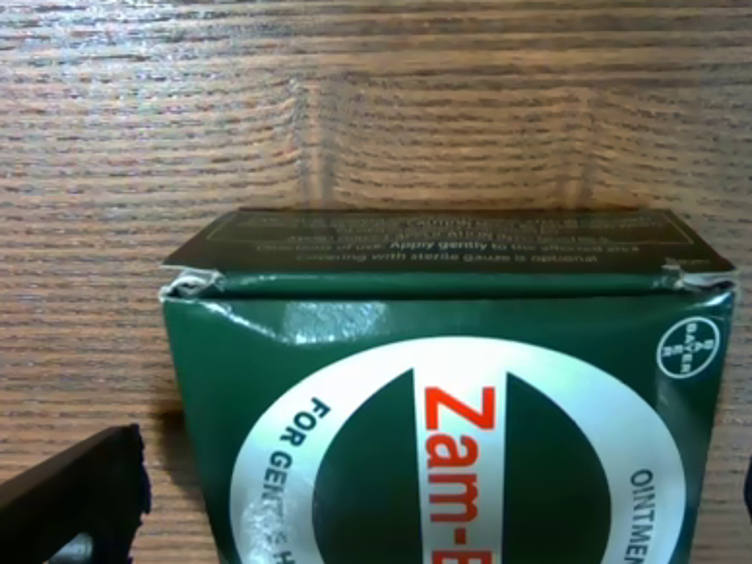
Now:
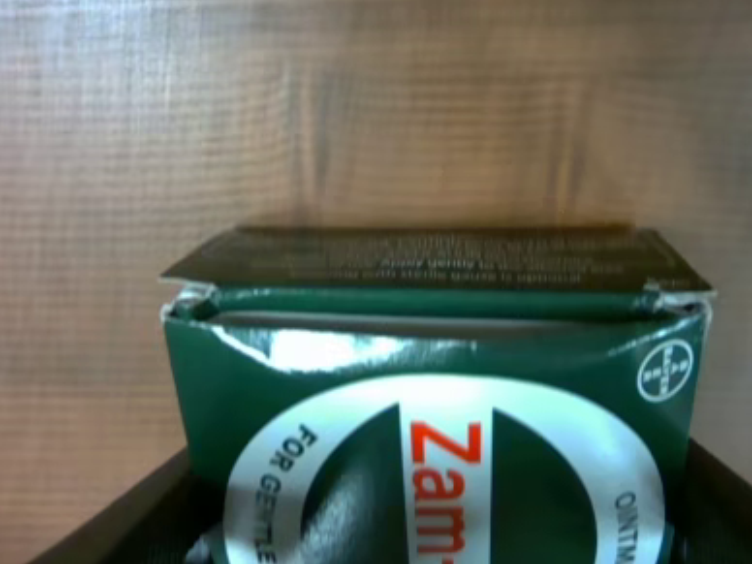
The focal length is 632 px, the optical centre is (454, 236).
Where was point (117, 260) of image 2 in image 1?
[123, 276]
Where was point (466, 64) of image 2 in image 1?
[475, 77]
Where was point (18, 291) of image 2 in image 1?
[23, 307]
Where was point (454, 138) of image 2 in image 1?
[464, 151]
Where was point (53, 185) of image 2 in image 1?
[58, 200]
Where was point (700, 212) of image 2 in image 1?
[712, 223]
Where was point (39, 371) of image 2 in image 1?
[44, 387]
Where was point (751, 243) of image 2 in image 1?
out of view
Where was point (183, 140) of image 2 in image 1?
[190, 154]
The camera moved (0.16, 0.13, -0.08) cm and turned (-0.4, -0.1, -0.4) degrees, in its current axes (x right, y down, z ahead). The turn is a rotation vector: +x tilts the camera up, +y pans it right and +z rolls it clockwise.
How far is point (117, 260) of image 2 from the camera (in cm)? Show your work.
In image 1: (123, 276)
Lens distortion: small
With the camera's turn undone = (123, 276) rotated by (0.4, 0.1, 0.4) degrees = (124, 269)
Shift in y = 269 - 260 = 9 px, too small to triangulate
Depth ~ 9.4 cm
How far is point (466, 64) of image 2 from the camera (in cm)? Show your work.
In image 1: (475, 77)
Lens distortion: small
With the camera's turn undone = (475, 77) rotated by (0.4, 0.1, 0.4) degrees = (477, 72)
Shift in x = 477 - 466 = 11 px
Pixels from centre = 477 - 454 = 23 px
Depth = (focal length * move right - pixels from centre * move ahead) / shift = (632 * 0.16 - 23 * (-0.08)) / 11 = (101.12 - (-1.84)) / 11 = 102.96 / 11 = 9.4 cm
